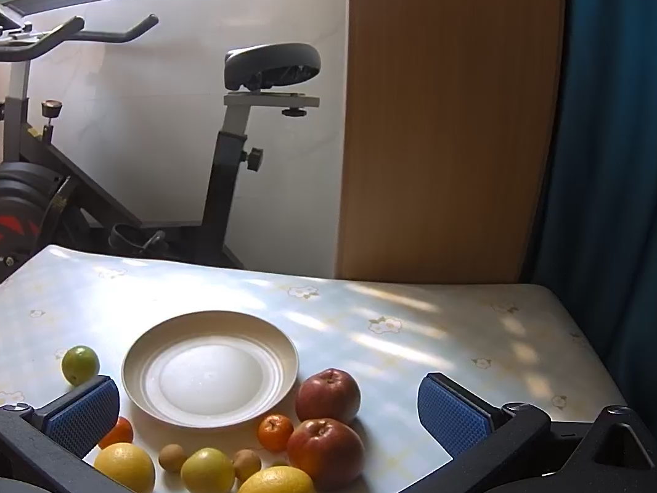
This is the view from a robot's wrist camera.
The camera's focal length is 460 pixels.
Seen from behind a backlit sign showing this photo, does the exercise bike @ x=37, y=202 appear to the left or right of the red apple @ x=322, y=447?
Right
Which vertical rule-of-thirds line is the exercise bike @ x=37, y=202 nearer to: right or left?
Left
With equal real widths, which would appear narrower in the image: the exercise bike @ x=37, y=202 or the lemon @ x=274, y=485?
The exercise bike
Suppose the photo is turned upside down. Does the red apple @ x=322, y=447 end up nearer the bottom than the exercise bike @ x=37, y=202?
No
